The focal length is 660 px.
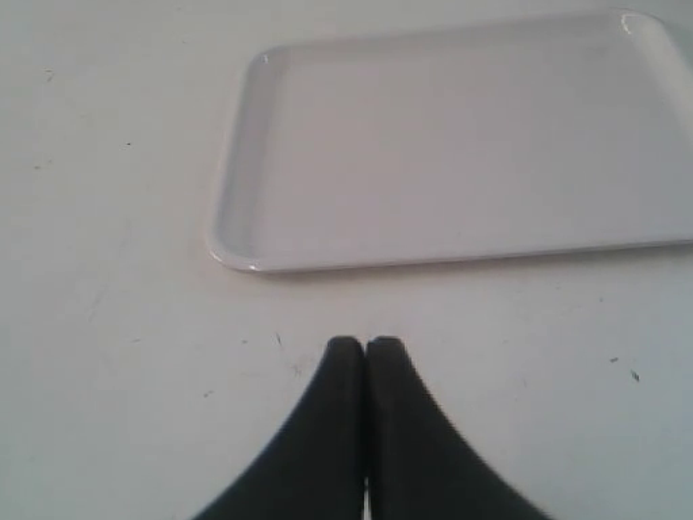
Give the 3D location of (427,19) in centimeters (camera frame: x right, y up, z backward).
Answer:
(5.6, 16.6, -44.9)

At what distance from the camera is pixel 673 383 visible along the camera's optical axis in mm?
245

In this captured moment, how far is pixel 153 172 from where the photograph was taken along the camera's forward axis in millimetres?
366

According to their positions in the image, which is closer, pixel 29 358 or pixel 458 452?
pixel 458 452

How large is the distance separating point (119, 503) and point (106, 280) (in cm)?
10.9

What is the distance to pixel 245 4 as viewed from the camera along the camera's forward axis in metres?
0.495

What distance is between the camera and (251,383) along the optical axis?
0.872ft

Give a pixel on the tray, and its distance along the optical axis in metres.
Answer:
[492,144], 0.347 metres

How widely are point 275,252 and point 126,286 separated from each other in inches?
2.72

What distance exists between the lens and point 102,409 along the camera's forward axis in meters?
0.266

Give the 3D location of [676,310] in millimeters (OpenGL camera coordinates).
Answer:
(130, -20, -266)

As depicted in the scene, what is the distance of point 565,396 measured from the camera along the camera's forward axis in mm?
247

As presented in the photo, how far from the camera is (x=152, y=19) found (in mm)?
494

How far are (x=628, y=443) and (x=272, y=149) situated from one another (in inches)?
8.97

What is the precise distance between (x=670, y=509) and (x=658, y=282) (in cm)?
9.6

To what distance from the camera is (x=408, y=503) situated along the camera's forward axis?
0.233 feet

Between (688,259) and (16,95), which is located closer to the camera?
(688,259)

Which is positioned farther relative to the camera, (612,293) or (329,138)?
(329,138)
